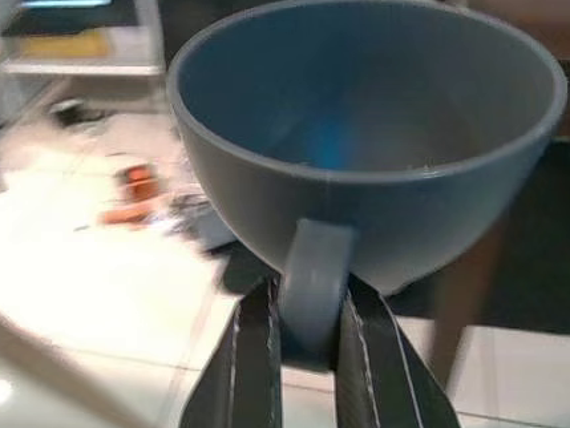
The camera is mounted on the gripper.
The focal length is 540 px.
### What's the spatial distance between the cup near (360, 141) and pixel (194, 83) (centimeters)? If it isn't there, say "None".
6.4 cm

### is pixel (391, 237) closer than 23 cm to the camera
yep

